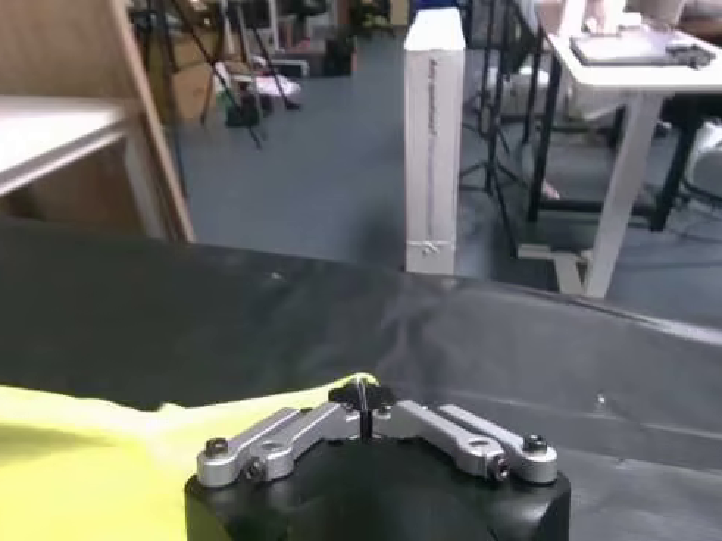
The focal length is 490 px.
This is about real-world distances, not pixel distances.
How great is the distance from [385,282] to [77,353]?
0.883 ft

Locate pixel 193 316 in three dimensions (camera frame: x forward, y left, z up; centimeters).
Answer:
(41.7, 14.7, -4.1)

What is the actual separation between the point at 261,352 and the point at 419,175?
29.99 inches

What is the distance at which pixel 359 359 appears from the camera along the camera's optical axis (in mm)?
367

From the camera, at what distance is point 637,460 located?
0.954 feet

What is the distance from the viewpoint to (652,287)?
5.752 feet

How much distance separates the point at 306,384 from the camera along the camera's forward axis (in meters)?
0.35

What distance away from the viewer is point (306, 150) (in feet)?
10.17

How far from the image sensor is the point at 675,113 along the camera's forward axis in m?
3.09

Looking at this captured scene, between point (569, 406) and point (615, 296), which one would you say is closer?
point (569, 406)

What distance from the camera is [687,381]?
340 millimetres

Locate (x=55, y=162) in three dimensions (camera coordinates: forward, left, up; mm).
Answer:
(927, 607, 214)

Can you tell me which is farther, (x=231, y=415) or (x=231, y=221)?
(x=231, y=221)

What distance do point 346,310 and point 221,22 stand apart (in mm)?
4438

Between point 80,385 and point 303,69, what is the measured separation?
192.52 inches

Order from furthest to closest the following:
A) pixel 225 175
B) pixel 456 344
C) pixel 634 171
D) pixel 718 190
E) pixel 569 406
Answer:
pixel 225 175
pixel 718 190
pixel 634 171
pixel 456 344
pixel 569 406

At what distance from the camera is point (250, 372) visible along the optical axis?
35.9cm
